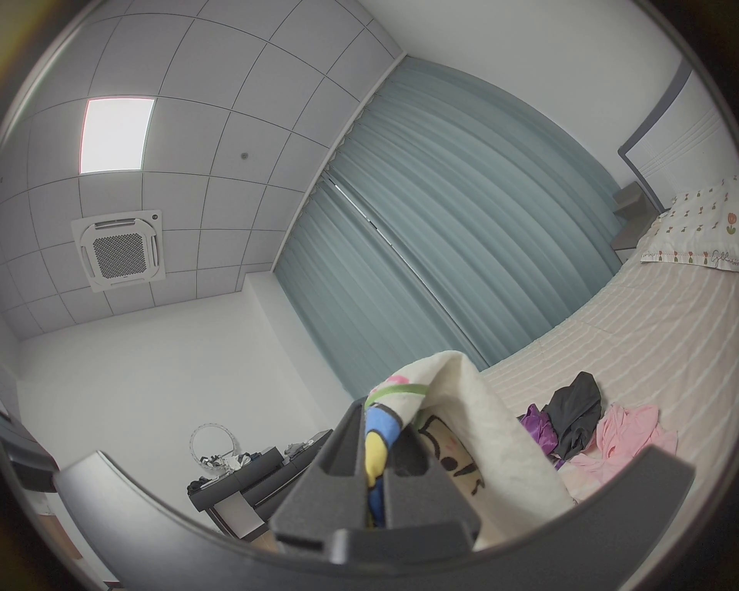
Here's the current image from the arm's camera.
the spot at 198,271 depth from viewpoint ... 200cm
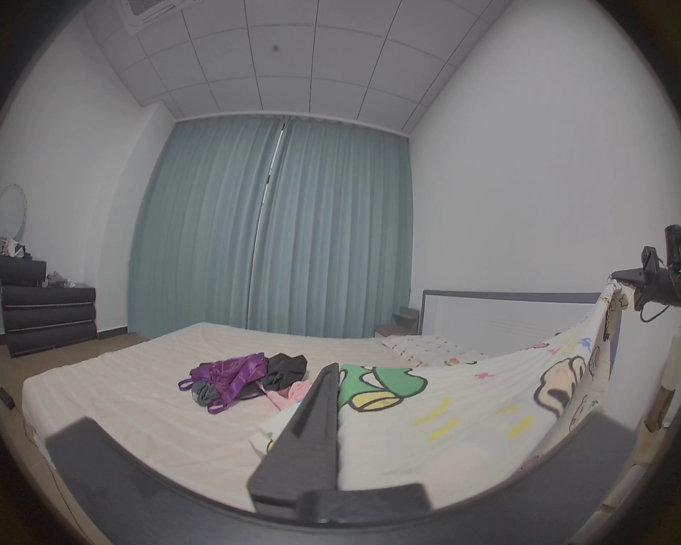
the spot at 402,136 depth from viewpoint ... 207cm
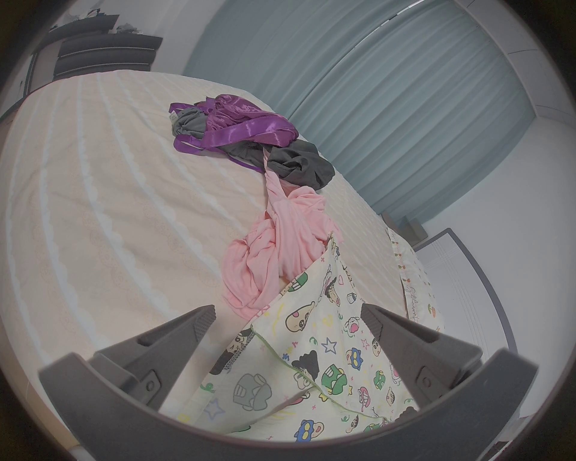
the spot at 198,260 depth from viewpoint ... 17cm
